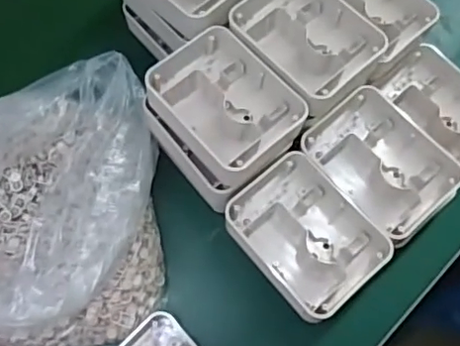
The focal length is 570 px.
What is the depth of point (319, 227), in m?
0.506
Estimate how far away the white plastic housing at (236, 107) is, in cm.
53.4
